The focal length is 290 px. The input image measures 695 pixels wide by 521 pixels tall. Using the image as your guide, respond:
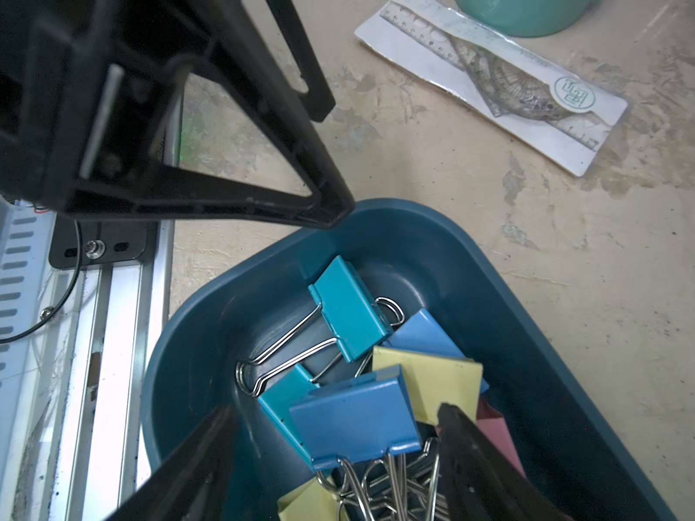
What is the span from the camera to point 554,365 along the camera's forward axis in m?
0.123

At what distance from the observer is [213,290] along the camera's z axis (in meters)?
0.134

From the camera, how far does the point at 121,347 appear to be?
0.629ft

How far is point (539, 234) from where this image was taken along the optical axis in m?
0.213

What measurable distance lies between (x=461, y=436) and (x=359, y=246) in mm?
111

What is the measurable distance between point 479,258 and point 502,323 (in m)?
0.031

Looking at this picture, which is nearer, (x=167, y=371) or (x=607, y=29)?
(x=167, y=371)

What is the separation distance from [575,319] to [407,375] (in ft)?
0.426

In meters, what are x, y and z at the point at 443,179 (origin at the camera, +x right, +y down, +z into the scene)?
(0.073, -0.058, 0.227)

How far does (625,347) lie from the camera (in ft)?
0.624

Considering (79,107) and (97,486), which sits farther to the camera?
(97,486)

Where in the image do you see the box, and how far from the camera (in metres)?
(421,235), 0.156 metres

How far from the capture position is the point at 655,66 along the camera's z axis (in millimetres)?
253

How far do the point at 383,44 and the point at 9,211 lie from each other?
1.089 feet

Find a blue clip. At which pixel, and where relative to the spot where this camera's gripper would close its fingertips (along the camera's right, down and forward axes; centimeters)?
[353, 423], offset (0.6, 1.9, 3.8)

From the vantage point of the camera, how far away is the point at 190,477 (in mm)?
68

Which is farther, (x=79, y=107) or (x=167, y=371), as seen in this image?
(x=167, y=371)

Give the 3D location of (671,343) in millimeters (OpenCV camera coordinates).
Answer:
(201, 48, 191)

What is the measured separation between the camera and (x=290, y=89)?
0.071 metres
